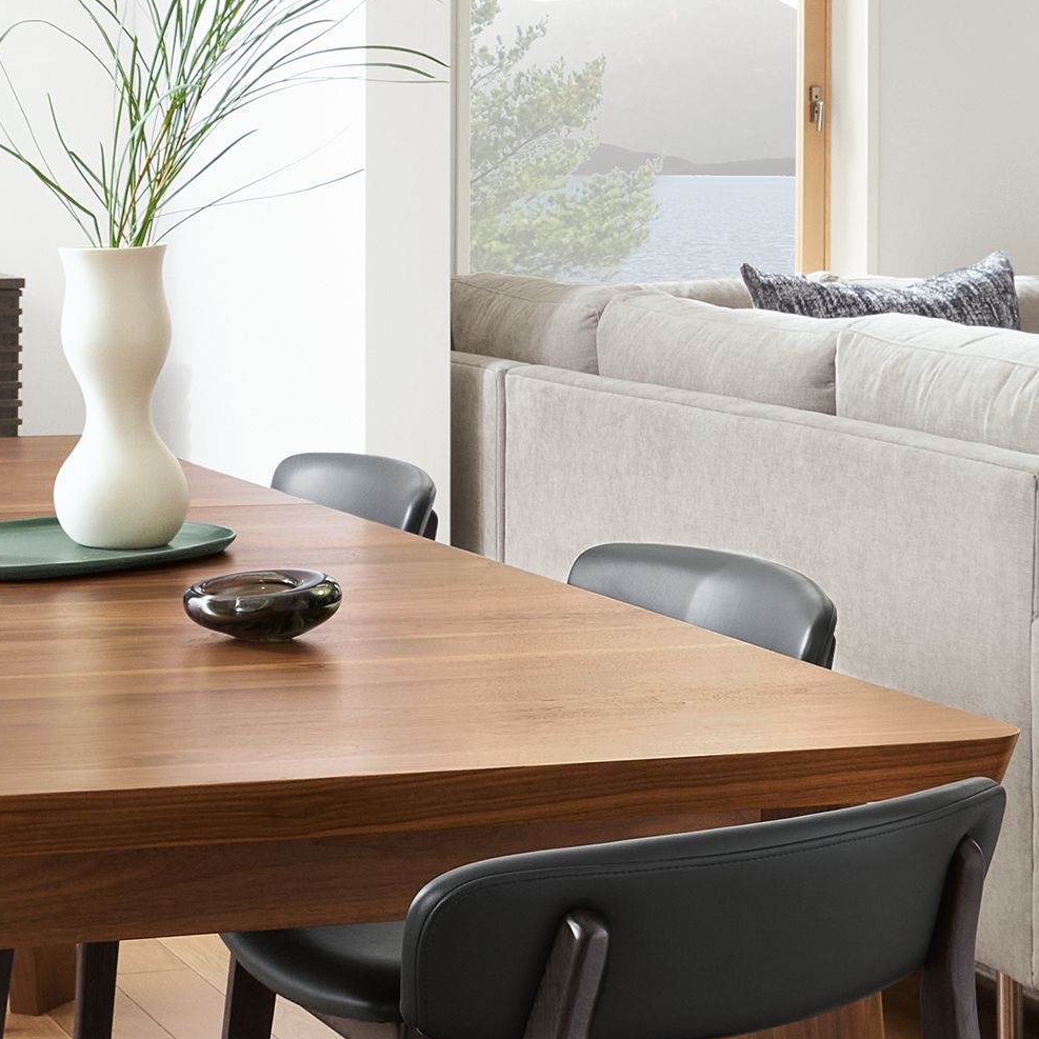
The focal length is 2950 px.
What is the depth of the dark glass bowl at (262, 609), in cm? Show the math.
Edge pixels: (182, 600), (342, 600)
True size ≈ 13.3 cm
Apparent size = 342 − 182 = 160 px
Distance from the camera = focal length × true size ÷ apparent size = 2950 × 13.3 ÷ 160 = 245.2 cm
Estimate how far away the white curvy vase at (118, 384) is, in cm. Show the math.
Edge pixels: (121, 246), (121, 548)
True size ≈ 30.0 cm
Apparent size = 548 − 246 = 302 px
Distance from the camera = focal length × true size ÷ apparent size = 2950 × 30.0 ÷ 302 = 293.0 cm
